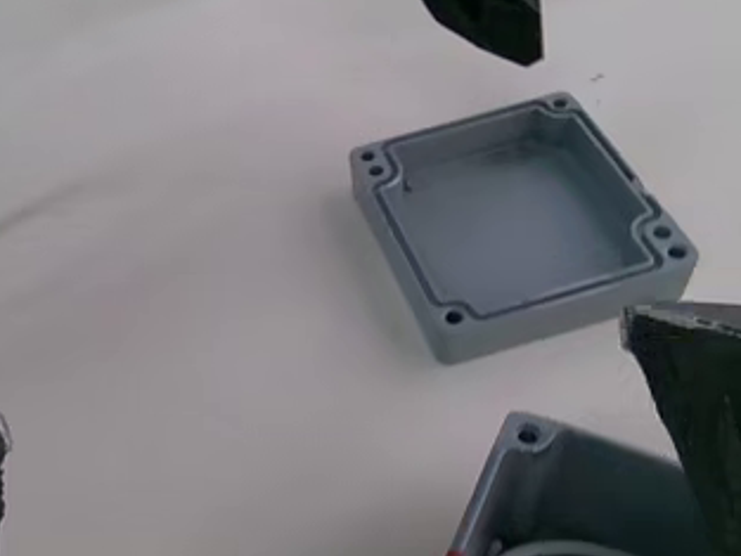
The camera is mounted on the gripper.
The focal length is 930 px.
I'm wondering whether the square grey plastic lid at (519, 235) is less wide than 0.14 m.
Yes.
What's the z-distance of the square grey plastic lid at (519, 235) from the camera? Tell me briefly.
About 0.256 m.
